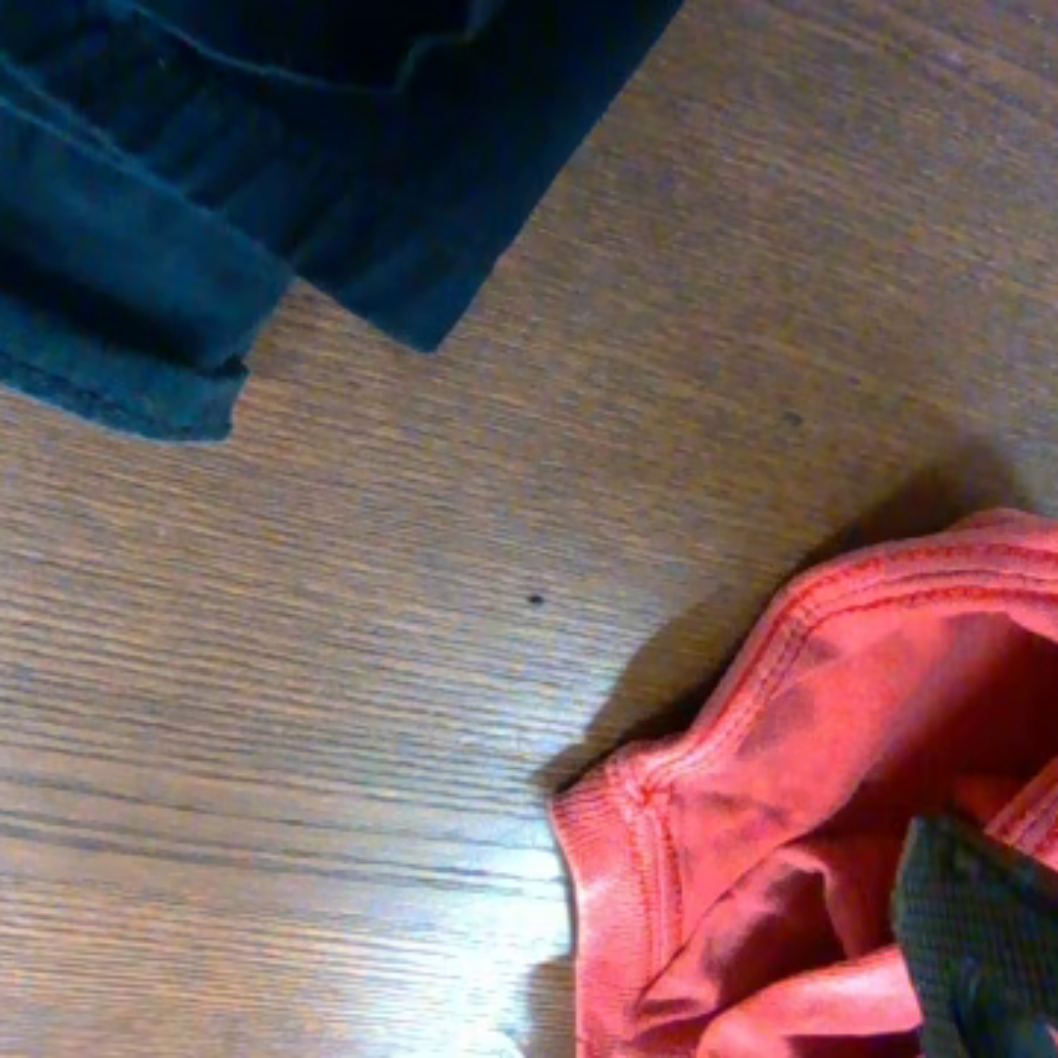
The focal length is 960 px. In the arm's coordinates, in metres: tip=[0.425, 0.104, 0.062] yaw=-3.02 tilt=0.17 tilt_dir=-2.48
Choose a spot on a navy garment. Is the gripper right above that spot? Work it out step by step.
Navy garment: pixel (36, 186)
Where the gripper would land: (376, 580)
Error right in the picture ~ -0.038 m
Error up in the picture ~ 0.063 m
Picture right, in the arm's axes = (cos(yaw), sin(yaw)) = (cos(-3.02), sin(-3.02)) = (-0.993, -0.121)
Picture up, in the arm's axes = (-sin(yaw), cos(yaw)) = (0.121, -0.993)
Move = error right * picture right + error up * picture up = -0.038 * (-0.993, -0.121) + 0.063 * (0.121, -0.993) = (0.045, -0.058) m
Target = tip + move = (0.425, 0.104) + (0.045, -0.058) = (0.470, 0.046) m
Length of the move = sqrt(0.045**2 + (-0.058)**2) = 0.073 m
Lined up (within 0.02 m)? 0.073 >= 0.02, so no
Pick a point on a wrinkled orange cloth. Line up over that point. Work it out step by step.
Wrinkled orange cloth: pixel (977, 674)
Where the gripper would land: (376, 580)
Error right in the picture ~ 0.109 m
Error up in the picture ~ -0.020 m
Picture right, in the arm's axes = (cos(yaw), sin(yaw)) = (cos(-3.02), sin(-3.02)) = (-0.993, -0.121)
Picture up, in the arm's axes = (-sin(yaw), cos(yaw)) = (0.121, -0.993)
Move = error right * picture right + error up * picture up = 0.109 * (-0.993, -0.121) + (-0.020) * (0.121, -0.993) = (-0.111, 0.007) m
Target = tip + move = (0.425, 0.104) + (-0.111, 0.007) = (0.314, 0.111) m
Length of the move = sqrt((-0.111)**2 + 0.007**2) = 0.111 m
Lined up before the move (within 0.02 m)? 0.111 >= 0.02, so no
